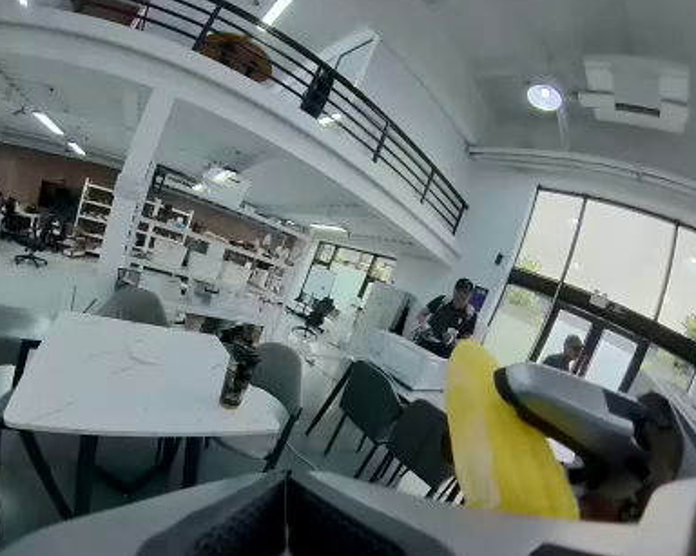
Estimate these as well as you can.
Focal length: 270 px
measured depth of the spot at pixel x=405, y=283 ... 6.0 metres.
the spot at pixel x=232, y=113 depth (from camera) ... 2.5 metres.
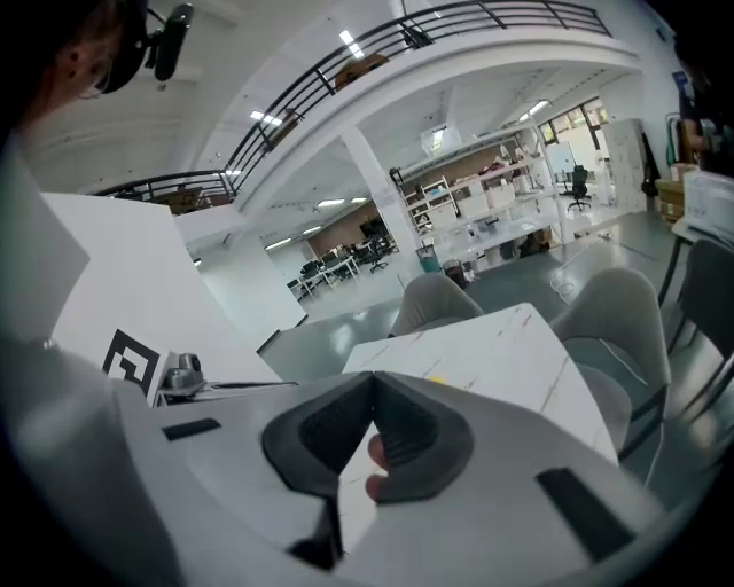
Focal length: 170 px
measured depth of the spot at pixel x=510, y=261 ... 2.1 metres.
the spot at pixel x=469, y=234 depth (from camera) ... 2.4 metres.
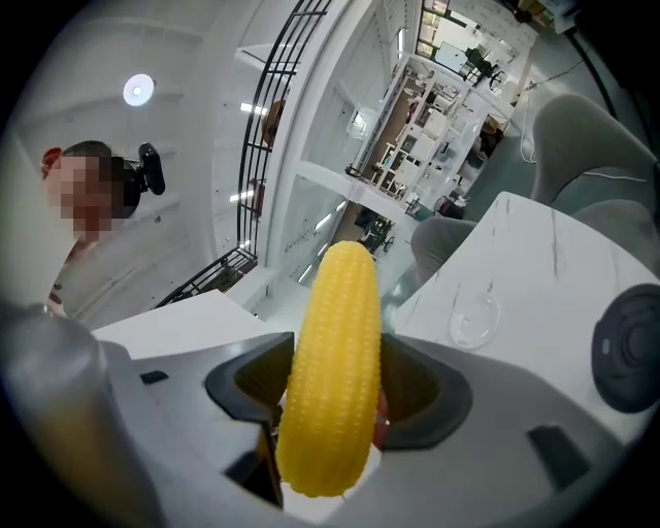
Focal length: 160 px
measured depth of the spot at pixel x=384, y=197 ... 2.0 metres.
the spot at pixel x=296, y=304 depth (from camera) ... 4.6 metres.
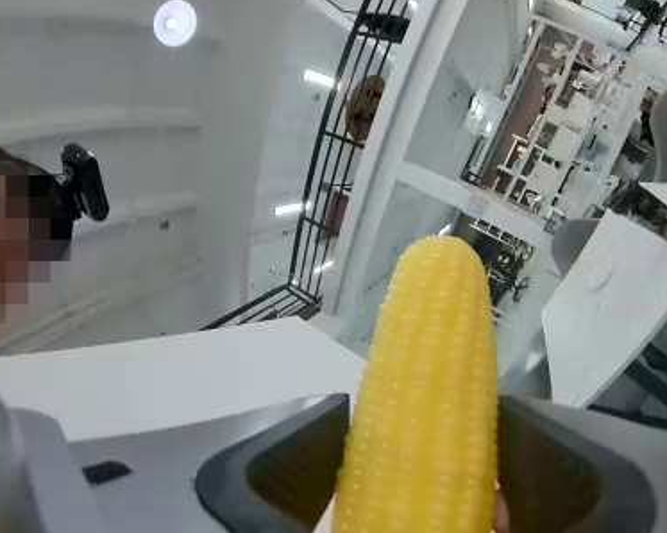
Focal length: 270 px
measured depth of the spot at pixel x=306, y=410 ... 0.1 metres.
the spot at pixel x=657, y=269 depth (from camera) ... 0.3 metres.
